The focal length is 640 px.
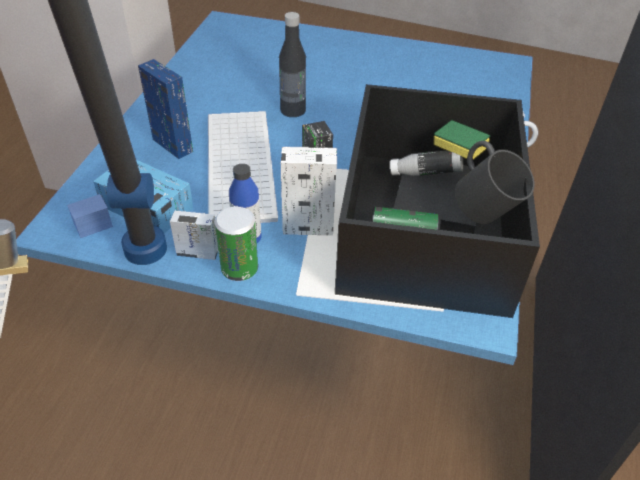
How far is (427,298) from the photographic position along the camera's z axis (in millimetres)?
1057

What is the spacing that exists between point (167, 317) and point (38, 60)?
93.8cm

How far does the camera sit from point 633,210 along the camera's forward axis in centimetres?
128.2

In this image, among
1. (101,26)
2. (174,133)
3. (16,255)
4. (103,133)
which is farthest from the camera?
(101,26)

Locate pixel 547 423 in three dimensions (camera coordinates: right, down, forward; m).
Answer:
(0.586, 0.472, 1.640)

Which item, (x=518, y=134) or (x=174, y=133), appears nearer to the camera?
(x=518, y=134)

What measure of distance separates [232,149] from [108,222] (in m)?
0.309

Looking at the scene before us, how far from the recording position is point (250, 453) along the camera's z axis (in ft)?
5.749

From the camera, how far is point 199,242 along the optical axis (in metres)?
1.114

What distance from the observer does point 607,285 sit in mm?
1357

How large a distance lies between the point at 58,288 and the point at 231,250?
1.340 m

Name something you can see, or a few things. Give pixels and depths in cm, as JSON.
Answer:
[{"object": "block", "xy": [90, 216], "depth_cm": 115.5}]

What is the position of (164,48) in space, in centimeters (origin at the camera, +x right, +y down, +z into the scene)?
(-52.8, -65.1, 216.4)

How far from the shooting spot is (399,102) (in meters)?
1.253

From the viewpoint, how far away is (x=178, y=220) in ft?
3.569

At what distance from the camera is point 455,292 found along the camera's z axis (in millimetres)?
1036

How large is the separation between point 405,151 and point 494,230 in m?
0.260

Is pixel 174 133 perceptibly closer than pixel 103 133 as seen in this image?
No
